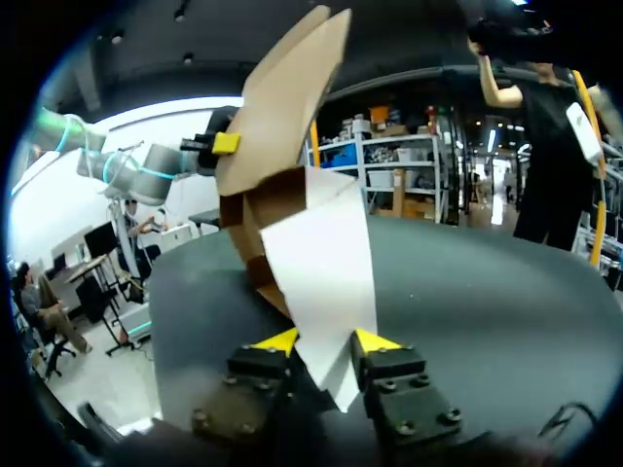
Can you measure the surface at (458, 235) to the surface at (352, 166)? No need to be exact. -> distance from the surface at (458, 235) to the surface at (352, 166) is roughly 2.82 m
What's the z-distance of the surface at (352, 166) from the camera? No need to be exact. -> From the viewpoint of this photo, the surface at (352, 166) is 2.96 m away.
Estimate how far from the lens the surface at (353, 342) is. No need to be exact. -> The surface at (353, 342) sits 0.11 m from the camera.
